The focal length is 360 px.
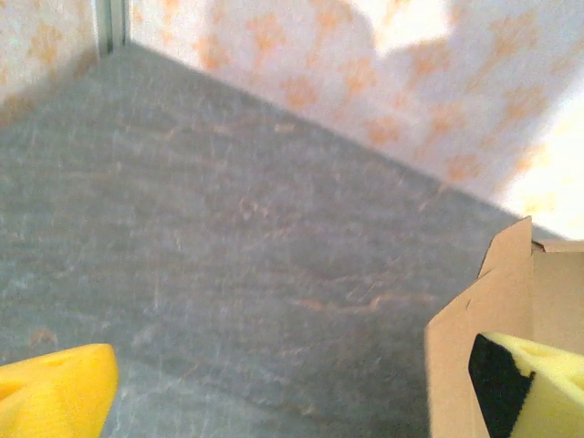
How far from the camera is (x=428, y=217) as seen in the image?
0.53m

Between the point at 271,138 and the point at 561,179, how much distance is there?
0.44 meters

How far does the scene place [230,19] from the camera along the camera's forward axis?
0.50 metres

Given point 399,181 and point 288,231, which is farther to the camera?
point 399,181

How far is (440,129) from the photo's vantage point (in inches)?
20.98

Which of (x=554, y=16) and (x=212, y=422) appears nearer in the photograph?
(x=212, y=422)

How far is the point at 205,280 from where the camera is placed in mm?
356

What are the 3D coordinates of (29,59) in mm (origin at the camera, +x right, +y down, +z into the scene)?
(-310, -192, 428)

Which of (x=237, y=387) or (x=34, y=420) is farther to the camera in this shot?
(x=237, y=387)

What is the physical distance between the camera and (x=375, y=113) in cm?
54.2

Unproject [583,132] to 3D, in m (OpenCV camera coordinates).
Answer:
(0.404, -0.119, 0.486)

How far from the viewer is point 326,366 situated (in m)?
0.34

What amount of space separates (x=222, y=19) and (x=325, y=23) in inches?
5.76

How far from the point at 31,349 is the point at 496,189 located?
0.64 meters

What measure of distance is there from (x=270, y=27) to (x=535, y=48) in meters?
0.34

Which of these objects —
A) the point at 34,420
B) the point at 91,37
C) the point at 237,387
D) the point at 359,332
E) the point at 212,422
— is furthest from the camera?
the point at 91,37

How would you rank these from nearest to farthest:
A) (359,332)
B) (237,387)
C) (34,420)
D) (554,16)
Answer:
(34,420) < (237,387) < (359,332) < (554,16)

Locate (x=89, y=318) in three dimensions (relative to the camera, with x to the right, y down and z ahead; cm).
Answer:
(-16.8, 8.3, 30.2)

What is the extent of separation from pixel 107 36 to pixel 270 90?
25.5 centimetres

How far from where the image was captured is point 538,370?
70 mm

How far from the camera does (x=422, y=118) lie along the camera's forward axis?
0.53m

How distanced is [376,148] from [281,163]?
18.1 centimetres

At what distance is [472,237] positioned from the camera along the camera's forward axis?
529mm
